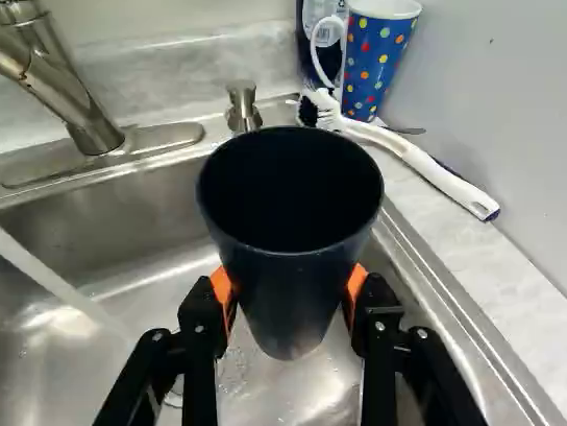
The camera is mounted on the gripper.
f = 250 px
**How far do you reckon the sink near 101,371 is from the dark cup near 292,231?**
approx. 0.412 metres

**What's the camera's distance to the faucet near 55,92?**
approx. 0.243 metres

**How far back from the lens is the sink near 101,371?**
approx. 0.372 metres

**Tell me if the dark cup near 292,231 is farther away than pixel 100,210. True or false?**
false

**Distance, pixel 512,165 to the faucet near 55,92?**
approx. 0.467 metres

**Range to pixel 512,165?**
approx. 0.254 metres

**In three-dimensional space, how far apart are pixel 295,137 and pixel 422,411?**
approx. 0.145 metres

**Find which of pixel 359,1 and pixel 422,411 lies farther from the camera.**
pixel 359,1

